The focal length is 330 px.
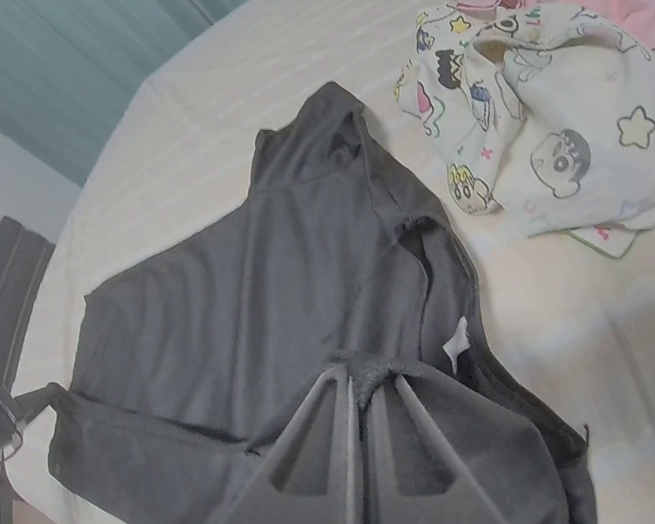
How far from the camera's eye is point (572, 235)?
7.01 inches

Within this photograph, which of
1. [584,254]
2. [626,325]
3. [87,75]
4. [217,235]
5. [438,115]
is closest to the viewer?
[626,325]

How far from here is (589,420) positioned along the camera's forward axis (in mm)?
142

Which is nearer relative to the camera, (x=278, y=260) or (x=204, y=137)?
(x=278, y=260)

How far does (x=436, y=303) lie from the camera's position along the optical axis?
0.704 feet

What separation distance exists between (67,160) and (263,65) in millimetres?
2261

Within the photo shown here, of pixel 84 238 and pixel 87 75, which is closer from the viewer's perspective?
pixel 84 238

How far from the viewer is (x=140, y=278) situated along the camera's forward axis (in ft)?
1.402

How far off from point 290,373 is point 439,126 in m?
0.223

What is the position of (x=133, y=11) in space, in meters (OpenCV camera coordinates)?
(-0.957, -1.130, 1.143)

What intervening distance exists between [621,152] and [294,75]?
1.488 ft

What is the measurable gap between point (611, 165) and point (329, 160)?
0.246m

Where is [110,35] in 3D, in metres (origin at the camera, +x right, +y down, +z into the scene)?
(-1.132, -1.072, 1.233)

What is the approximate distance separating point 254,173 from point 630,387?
384 millimetres

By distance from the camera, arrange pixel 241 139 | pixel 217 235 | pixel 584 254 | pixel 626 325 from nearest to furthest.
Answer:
pixel 626 325 < pixel 584 254 < pixel 217 235 < pixel 241 139

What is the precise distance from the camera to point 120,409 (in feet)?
1.104

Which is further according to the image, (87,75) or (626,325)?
(87,75)

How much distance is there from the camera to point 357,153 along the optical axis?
298 mm

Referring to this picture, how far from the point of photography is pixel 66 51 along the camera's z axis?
4.114ft

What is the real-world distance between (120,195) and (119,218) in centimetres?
9.1

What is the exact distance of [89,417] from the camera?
0.359 metres

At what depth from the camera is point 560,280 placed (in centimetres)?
17.8

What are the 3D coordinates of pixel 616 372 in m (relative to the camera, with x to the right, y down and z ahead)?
(0.157, 0.069, 0.143)
